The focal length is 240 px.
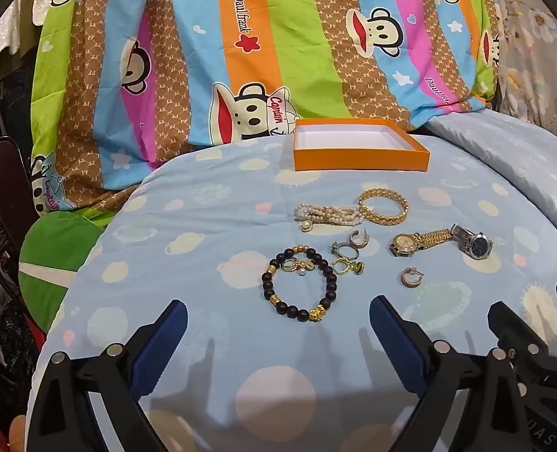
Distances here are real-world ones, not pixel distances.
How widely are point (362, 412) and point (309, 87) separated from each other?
600 mm

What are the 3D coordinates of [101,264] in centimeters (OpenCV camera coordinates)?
(-20.9, 4.4, 21.6)

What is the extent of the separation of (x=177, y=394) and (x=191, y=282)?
0.319 ft

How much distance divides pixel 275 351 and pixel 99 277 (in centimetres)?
20.8

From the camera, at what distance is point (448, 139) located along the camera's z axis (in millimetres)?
410

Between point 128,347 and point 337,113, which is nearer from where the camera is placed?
point 128,347

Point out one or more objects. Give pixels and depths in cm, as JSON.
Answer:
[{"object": "orange box", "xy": [360, 160], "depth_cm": 30.5}]

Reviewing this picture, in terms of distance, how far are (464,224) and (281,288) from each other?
0.691 feet

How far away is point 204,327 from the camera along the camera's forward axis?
6.00 inches

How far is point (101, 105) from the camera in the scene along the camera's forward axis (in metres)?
0.382

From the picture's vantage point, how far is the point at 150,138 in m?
0.532

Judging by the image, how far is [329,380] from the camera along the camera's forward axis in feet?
0.373

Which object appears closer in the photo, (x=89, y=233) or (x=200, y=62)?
(x=89, y=233)

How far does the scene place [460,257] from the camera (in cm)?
16.7

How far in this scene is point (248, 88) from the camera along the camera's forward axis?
495 mm

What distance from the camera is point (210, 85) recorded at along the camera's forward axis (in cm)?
47.6

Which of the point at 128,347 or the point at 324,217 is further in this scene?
the point at 324,217

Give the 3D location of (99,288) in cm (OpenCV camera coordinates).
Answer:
(-18.8, 6.4, 18.7)
